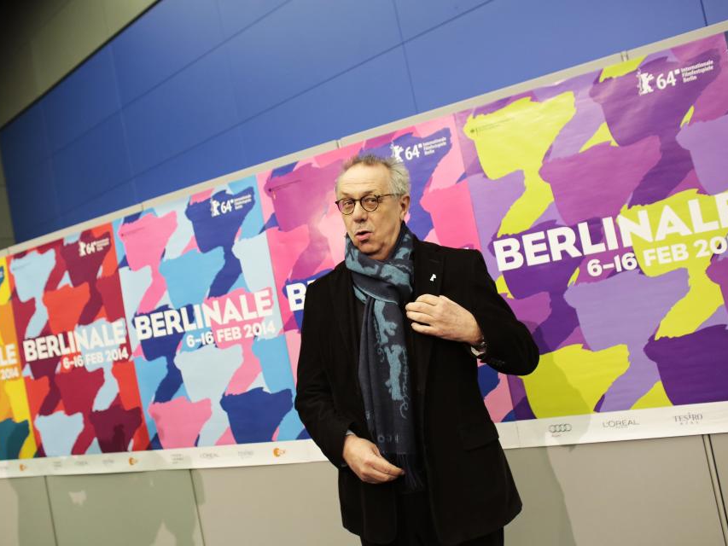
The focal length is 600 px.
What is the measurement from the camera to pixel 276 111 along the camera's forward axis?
4.81m

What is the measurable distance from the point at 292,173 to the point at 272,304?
57 cm

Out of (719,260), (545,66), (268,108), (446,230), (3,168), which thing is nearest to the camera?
(719,260)

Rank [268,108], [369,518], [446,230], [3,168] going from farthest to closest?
1. [3,168]
2. [268,108]
3. [446,230]
4. [369,518]

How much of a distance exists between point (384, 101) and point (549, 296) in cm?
252

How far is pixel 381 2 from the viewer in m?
4.15

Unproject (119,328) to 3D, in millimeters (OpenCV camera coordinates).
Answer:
(-1230, 282, 3060)

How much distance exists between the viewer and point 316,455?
99.9 inches

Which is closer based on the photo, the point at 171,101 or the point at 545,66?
the point at 545,66

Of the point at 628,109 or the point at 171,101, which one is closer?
the point at 628,109

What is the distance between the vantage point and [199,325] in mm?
2831

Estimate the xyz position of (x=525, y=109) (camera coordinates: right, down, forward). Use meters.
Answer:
(0.57, -0.58, 2.12)

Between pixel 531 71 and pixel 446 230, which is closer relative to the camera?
pixel 446 230

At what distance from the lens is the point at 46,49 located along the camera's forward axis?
6720 mm

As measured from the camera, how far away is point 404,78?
412cm

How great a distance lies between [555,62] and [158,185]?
12.6 ft

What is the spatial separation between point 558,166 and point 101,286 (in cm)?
231

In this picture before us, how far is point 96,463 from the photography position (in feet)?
10.3

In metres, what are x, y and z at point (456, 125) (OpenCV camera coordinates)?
(0.34, -0.55, 2.24)

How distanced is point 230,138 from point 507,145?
347 centimetres

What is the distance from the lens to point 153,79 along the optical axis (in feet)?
18.6

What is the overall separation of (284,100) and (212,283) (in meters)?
2.42

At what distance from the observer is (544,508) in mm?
2178
